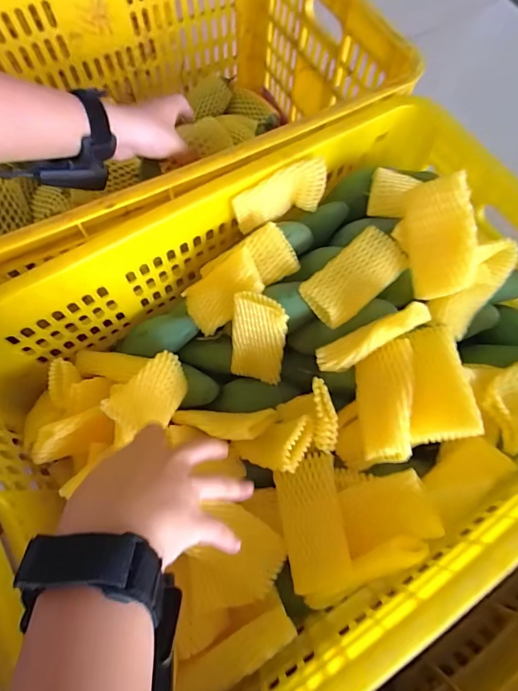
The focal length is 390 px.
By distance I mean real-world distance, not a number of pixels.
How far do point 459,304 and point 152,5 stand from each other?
660 mm

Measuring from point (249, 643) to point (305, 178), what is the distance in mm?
437

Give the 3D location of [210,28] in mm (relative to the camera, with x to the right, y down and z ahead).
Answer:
(-86, -557, 678)

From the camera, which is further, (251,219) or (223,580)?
(251,219)

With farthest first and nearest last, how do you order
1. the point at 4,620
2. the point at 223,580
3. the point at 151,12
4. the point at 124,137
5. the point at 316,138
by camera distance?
the point at 151,12 > the point at 316,138 > the point at 124,137 > the point at 223,580 > the point at 4,620

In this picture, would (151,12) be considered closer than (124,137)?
No

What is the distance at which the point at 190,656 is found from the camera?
317mm

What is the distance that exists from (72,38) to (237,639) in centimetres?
80.8

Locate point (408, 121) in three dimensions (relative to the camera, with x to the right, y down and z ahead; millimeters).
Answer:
(175, -261, 451)

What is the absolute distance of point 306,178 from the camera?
0.412 metres

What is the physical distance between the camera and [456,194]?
1.154 ft

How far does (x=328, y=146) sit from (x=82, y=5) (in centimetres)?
45.2

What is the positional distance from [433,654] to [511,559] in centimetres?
22.0

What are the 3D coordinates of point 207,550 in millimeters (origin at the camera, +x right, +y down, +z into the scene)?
(-44, 174, 328)

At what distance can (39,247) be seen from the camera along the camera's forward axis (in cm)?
39.3

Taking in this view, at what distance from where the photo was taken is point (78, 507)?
196 millimetres

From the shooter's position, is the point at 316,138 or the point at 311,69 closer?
the point at 316,138

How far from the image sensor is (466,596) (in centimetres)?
27.7

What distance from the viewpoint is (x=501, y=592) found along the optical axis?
434 mm

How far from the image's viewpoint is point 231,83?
74.5 cm

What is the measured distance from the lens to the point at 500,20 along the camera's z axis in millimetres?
1067

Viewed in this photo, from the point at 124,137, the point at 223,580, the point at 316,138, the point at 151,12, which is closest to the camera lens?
the point at 223,580

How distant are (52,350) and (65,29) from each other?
49.7 centimetres
